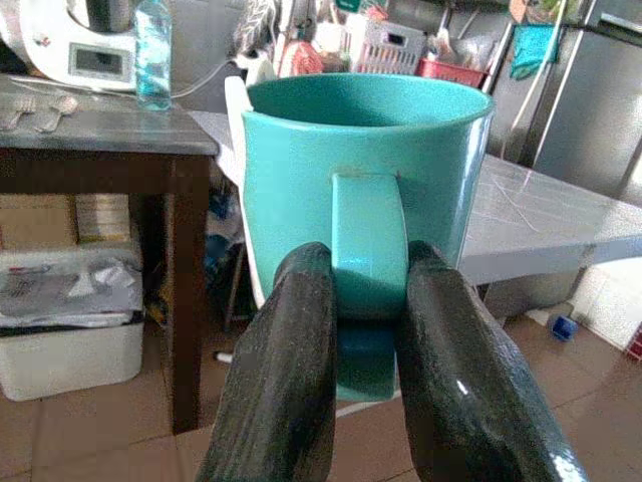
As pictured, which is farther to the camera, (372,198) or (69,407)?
(69,407)

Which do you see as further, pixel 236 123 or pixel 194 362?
pixel 194 362

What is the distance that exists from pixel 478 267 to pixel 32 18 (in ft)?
3.419

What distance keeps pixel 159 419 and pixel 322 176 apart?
108.8 centimetres

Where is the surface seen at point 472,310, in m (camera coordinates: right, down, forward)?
(0.025, 0.012, 0.068)

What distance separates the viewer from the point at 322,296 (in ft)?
0.230

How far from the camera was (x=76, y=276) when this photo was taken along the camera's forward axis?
103.2 cm

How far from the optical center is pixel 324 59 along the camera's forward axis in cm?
107.2

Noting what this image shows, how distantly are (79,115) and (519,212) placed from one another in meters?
0.756

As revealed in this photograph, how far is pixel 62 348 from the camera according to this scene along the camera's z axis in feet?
3.188

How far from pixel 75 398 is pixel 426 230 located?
1182mm

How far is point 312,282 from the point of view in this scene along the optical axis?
73 millimetres

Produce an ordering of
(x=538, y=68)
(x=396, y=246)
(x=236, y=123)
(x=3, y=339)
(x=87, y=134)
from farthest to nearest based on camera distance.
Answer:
(x=538, y=68)
(x=3, y=339)
(x=87, y=134)
(x=236, y=123)
(x=396, y=246)

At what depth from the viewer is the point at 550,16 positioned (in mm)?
1122

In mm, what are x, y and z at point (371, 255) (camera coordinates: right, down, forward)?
(9, 4, 78)

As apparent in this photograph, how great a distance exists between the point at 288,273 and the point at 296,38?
1.237 m

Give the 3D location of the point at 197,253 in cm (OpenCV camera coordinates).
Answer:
(-24.4, 3.3, 78.9)

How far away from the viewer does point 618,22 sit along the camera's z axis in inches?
45.61

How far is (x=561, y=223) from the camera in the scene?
0.619 meters

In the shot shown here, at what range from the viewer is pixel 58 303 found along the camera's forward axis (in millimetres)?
941

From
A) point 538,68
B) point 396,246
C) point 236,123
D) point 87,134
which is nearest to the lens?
point 396,246

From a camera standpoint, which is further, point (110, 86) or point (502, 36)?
point (502, 36)

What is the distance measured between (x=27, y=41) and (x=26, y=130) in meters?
0.427
